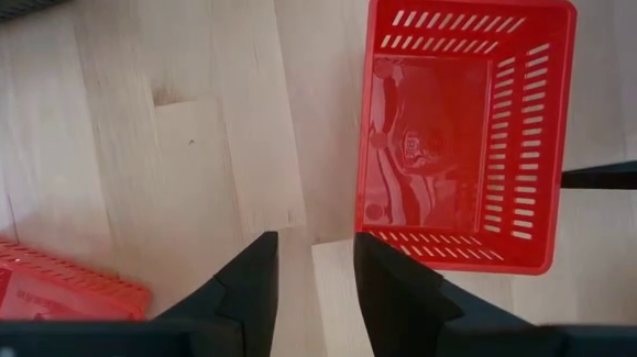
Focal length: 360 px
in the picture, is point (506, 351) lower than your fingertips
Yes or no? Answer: Yes.
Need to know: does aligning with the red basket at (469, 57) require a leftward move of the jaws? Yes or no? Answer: no
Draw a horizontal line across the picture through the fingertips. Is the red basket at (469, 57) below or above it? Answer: In the picture, the red basket at (469, 57) is above the fingertips.
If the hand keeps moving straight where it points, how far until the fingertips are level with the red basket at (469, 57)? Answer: 17.5 cm or so.
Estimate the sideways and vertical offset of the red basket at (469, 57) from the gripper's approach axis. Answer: It's 12.0 cm to the right and 6.0 cm up in the gripper's frame.
